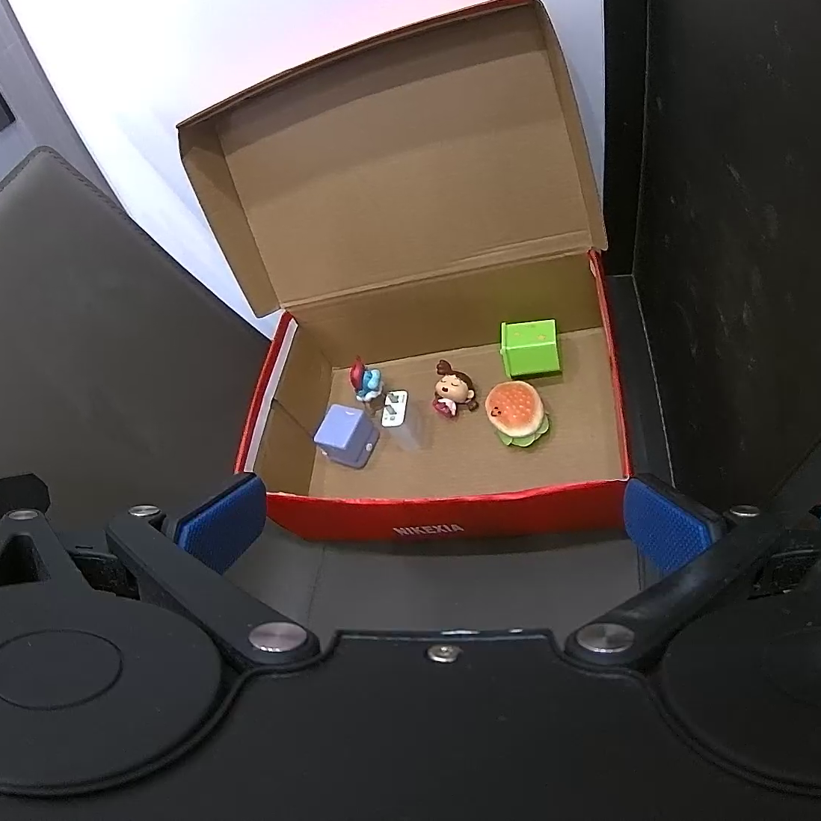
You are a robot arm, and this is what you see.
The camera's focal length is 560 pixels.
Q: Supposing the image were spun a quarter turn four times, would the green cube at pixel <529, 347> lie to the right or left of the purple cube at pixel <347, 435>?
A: Right.
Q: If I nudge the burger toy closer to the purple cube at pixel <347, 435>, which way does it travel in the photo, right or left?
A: Left.
